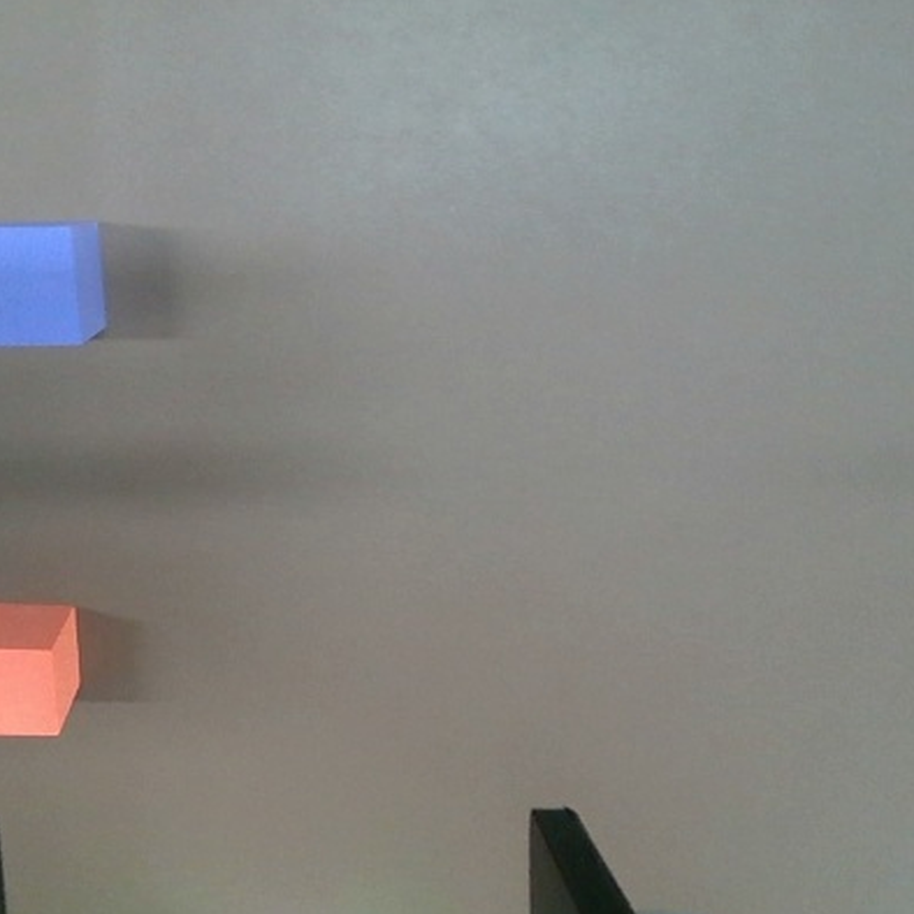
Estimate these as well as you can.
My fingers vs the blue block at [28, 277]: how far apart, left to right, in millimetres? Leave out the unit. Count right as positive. -137
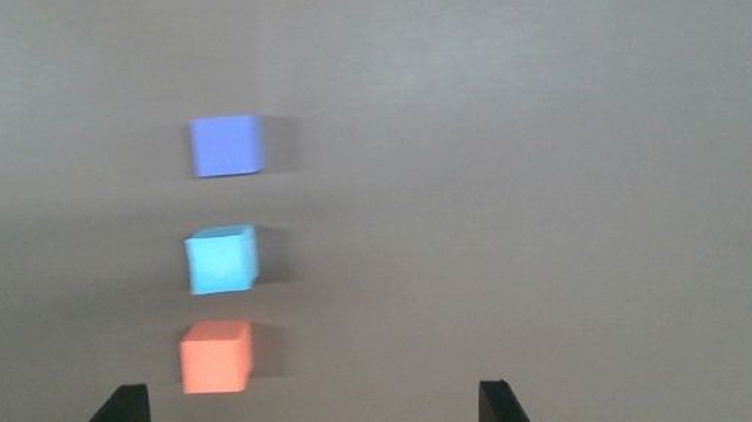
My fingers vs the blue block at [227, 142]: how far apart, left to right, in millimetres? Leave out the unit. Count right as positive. -114
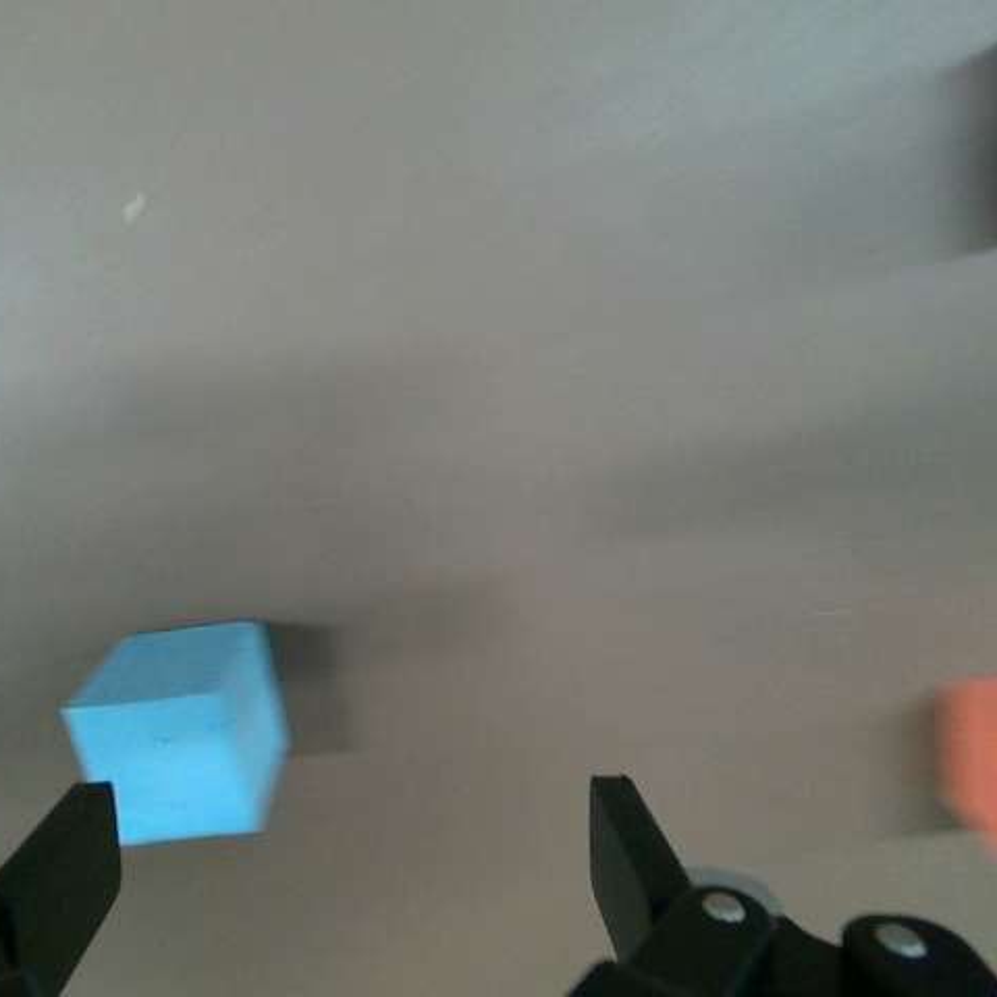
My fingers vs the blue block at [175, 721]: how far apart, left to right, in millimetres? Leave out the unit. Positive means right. -68
